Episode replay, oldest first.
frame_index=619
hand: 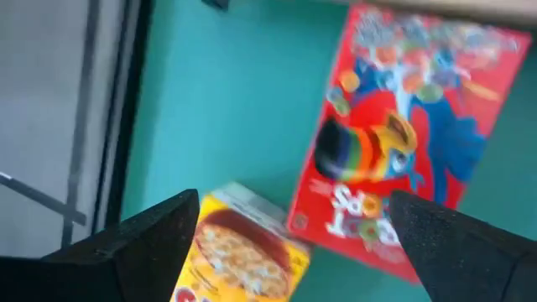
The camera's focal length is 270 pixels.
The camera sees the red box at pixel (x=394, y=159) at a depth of 12 centimeters.
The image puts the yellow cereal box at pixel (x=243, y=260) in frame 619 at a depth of 16 centimeters.
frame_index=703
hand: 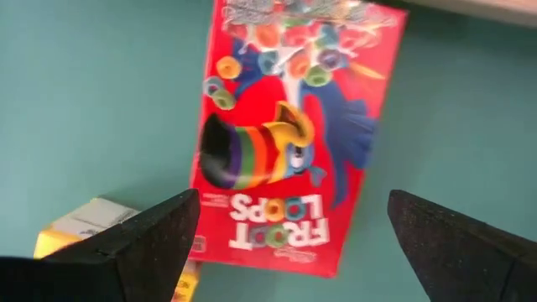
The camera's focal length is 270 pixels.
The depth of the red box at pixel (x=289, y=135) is 11 centimeters.
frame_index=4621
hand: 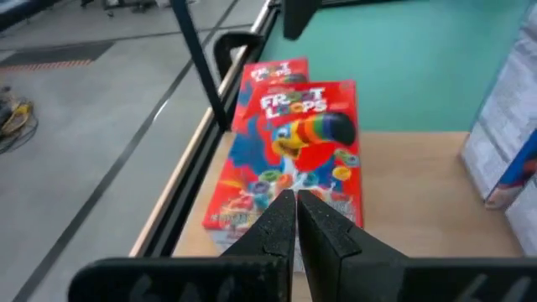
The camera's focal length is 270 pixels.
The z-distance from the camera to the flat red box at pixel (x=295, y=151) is 15 centimeters.
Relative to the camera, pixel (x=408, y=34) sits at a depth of 37 centimeters.
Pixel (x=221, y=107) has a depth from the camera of 22 centimeters.
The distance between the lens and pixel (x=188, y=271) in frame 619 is 17 centimeters.
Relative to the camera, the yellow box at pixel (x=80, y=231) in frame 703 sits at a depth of 12 centimeters.
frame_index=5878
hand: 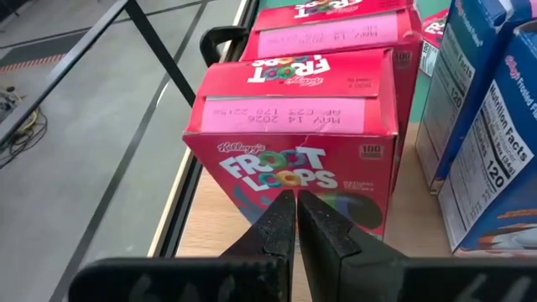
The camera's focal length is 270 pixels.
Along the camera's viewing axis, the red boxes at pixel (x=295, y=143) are 9 centimeters out.
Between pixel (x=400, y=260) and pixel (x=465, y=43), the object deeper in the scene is pixel (x=465, y=43).
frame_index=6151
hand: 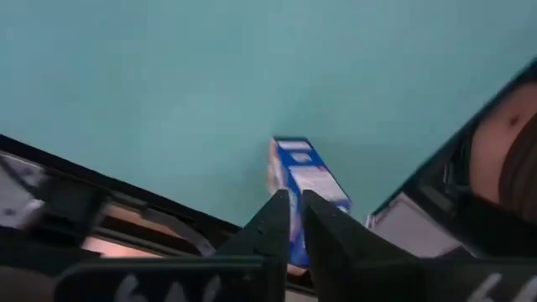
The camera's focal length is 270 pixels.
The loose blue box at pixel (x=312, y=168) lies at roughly 26 centimeters from the camera.
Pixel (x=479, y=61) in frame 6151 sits 32 centimeters from the camera.
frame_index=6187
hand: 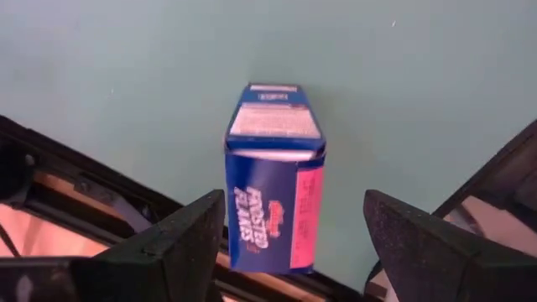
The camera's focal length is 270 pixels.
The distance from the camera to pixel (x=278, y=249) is 12 centimeters.
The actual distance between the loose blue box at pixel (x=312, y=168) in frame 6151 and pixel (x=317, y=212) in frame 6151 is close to 18 centimeters.
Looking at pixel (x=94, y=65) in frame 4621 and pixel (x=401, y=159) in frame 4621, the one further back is pixel (x=94, y=65) in frame 4621.
